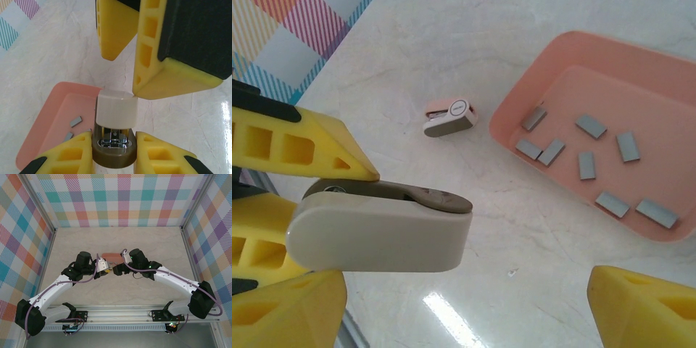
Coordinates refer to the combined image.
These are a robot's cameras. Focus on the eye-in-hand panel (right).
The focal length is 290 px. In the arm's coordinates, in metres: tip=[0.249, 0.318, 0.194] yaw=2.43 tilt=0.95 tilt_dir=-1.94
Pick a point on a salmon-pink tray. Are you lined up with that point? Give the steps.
Salmon-pink tray: pixel (666, 80)
Spot straight below the gripper: (553, 291)
Offset right in the image ≈ 0.118 m
Offset up in the image ≈ 0.162 m
Image right, in the arm's axes = (cos(yaw), sin(yaw)) = (cos(2.43), sin(2.43)) = (-0.757, 0.653)
Image up, in the arm's axes = (-sin(yaw), cos(yaw)) = (-0.653, -0.757)
Move = offset right × image right + offset up × image up = 0.118 × (-0.757, 0.653) + 0.162 × (-0.653, -0.757) = (-0.195, -0.046) m
New position = tip + move = (0.249, 0.318) + (-0.195, -0.046) = (0.054, 0.272) m
Distance to move = √((-0.195)² + (-0.046)²) = 0.200 m
Lined up (within 0.02 m)? 0.200 ≥ 0.02, so no
